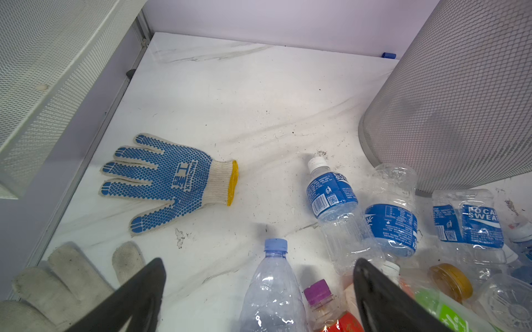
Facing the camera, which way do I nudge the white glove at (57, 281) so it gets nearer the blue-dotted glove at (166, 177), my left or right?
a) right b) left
b
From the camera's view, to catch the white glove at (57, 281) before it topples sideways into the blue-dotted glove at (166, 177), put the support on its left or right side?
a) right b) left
a
